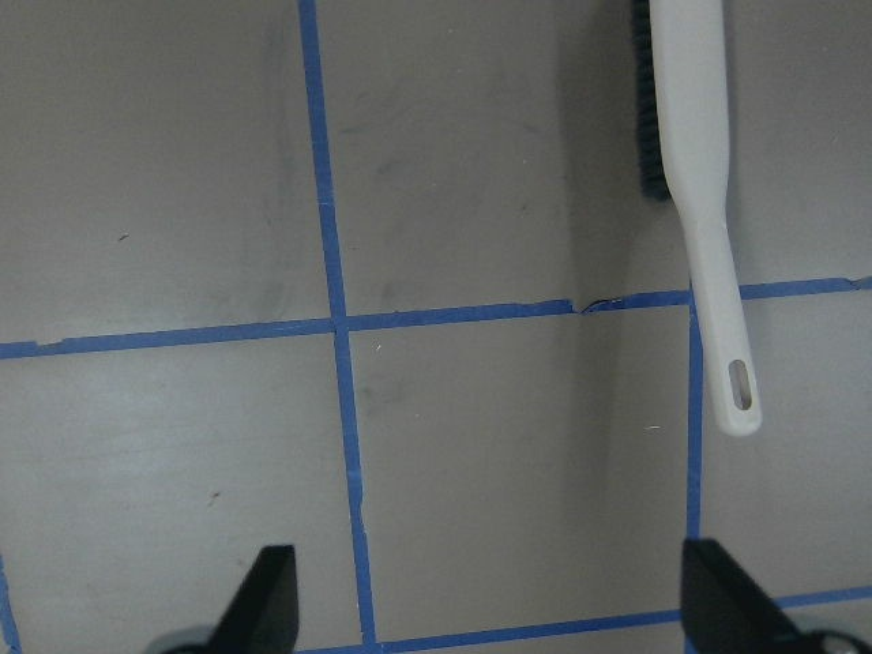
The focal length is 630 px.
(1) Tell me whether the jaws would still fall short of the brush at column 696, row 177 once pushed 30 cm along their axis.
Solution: no
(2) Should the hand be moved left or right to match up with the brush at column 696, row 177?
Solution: Hmm, right.
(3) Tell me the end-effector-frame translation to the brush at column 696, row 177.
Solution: Go 13.3 cm right, 12.4 cm up and 20.7 cm forward.
